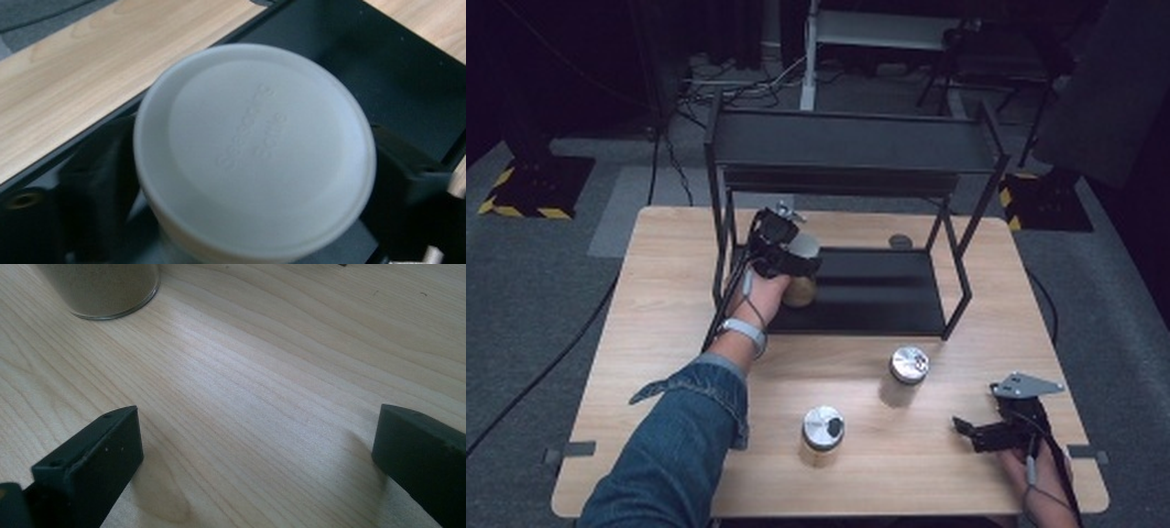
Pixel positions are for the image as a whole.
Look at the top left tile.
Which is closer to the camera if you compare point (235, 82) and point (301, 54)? point (235, 82)
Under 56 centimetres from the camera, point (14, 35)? no
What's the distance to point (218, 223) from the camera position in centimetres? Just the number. 7
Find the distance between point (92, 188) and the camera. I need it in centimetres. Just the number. 7
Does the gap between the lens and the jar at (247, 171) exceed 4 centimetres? yes
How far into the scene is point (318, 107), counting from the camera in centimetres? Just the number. 9
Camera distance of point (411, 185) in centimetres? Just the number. 8
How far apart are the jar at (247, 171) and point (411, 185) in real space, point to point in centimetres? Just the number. 4
